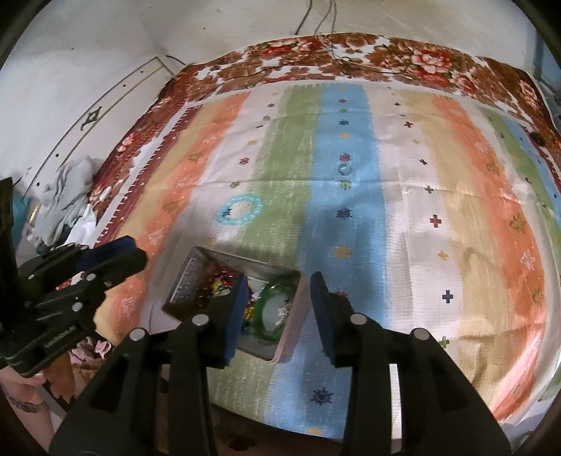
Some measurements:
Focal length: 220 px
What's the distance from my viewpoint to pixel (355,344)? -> Roughly 68 millimetres.
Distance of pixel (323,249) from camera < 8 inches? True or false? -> False.
